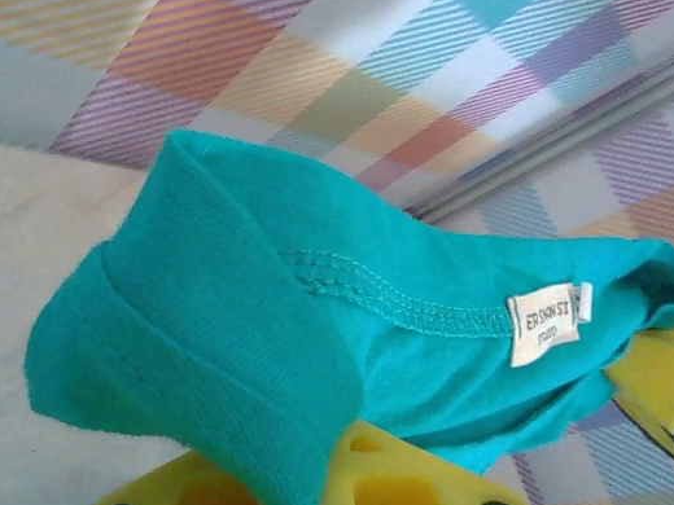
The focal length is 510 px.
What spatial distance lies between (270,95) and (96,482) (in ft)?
1.00

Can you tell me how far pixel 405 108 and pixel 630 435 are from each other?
534mm

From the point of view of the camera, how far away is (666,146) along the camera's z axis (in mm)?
681

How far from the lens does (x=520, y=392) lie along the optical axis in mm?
134

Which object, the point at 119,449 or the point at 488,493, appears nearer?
the point at 488,493

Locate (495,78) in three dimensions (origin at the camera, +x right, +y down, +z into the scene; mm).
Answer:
(160, -176, 525)

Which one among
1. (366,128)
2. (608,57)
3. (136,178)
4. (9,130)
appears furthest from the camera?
(608,57)

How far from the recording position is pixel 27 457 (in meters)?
0.26

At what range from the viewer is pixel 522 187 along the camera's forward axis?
0.78 metres

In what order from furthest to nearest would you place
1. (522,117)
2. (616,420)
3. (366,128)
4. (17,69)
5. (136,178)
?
(616,420) > (522,117) > (366,128) > (136,178) > (17,69)

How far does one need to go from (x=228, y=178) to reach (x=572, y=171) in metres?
0.76

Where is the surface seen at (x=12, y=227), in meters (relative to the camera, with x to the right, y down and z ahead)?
(-0.208, -0.016, 0.311)

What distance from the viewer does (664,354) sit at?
0.20 m

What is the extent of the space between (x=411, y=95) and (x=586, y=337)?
1.255 ft

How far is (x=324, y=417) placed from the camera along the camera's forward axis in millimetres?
66

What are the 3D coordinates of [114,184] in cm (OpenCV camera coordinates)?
(-17.5, -5.3, 38.8)

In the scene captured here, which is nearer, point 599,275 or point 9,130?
point 599,275

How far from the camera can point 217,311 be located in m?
0.06

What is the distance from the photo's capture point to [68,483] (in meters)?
0.27

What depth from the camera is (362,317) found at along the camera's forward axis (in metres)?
0.09

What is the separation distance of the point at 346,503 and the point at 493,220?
786 mm

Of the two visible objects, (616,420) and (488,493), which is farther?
(616,420)

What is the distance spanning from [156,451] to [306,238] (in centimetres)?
29.8
